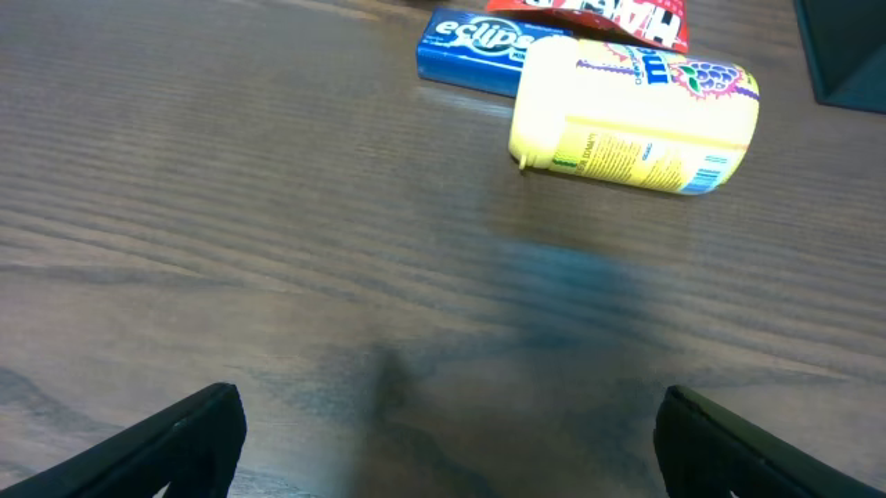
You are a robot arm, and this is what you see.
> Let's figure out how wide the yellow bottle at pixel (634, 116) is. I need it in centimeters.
5.4
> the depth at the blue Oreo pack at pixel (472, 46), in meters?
0.230
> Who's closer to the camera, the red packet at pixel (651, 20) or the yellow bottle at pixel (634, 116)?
yellow bottle
